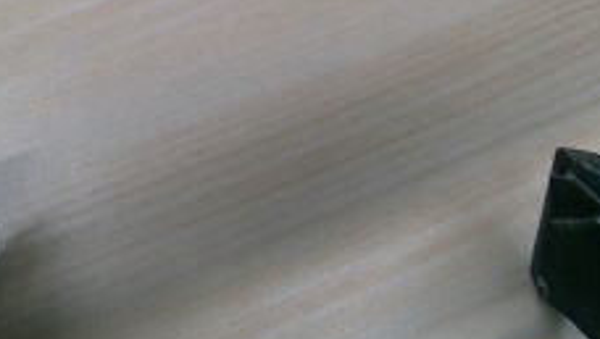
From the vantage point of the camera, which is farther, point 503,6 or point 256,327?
point 503,6

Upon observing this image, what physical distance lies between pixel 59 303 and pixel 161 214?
23 mm

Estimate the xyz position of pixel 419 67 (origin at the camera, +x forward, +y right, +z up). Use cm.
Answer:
(12.1, 2.4, 2.1)

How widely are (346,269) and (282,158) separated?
23 millimetres

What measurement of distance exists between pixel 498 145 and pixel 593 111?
0.022 meters

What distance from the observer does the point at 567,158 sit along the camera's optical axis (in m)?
0.085

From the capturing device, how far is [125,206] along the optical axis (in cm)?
10.0

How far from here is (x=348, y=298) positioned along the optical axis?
100 millimetres

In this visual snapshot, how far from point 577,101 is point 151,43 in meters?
0.087

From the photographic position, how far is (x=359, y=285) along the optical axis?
0.332 ft

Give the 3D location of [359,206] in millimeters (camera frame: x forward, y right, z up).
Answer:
(107, 10, -7)

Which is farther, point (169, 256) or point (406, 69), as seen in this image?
point (406, 69)

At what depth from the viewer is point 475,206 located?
11.0 centimetres

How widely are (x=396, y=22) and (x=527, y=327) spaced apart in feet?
0.209

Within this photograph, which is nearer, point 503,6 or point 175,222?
point 175,222

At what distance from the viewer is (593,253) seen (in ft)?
0.268

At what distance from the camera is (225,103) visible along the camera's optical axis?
111mm

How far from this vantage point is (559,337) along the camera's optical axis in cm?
10.3

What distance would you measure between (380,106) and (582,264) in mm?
46

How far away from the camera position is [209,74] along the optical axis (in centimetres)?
11.3

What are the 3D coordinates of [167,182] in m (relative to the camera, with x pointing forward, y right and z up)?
(0.103, -0.025, -0.002)
